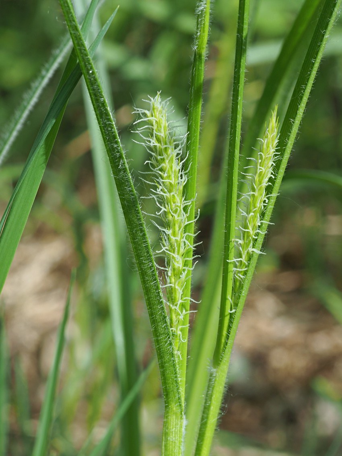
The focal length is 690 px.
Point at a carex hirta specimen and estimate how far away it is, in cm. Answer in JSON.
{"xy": [168, 205], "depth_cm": 7.8}
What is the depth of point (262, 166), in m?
0.080
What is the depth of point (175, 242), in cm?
7.9
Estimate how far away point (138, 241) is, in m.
0.077
